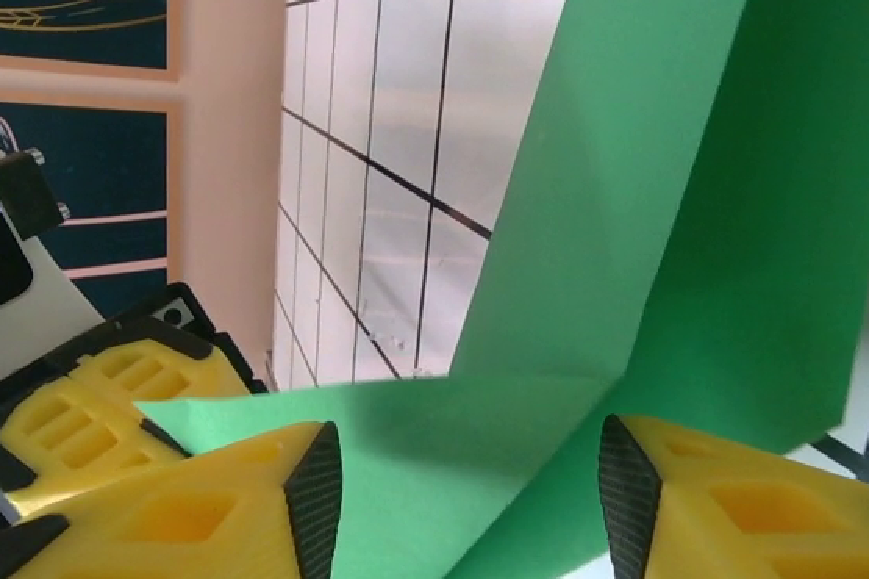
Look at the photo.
(1) TCP to the creased bright green paper sheet at (679, 262), side/vertical/depth components?
[A] left 4.4cm / up 0.7cm / forward 4.4cm
[B] right 4.4cm / up 0.7cm / forward 4.4cm
Solution: B
